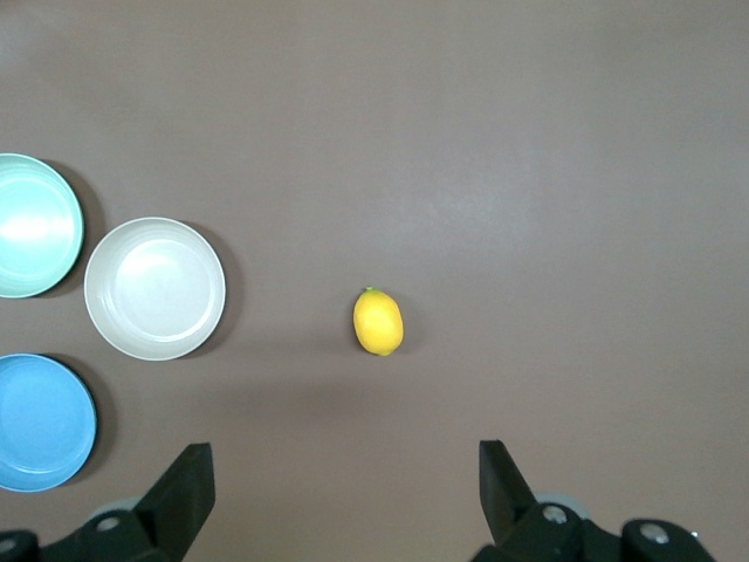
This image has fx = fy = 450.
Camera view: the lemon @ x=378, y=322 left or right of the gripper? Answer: I'm going with right.
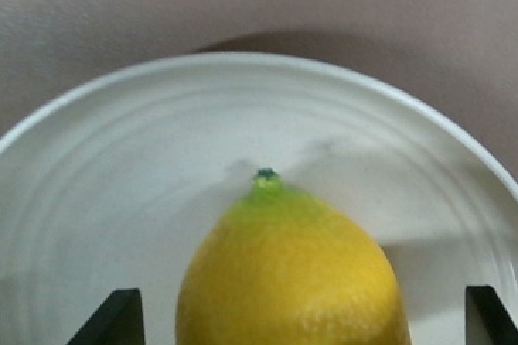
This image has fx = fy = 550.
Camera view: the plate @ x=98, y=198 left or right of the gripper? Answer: I'm going with left.
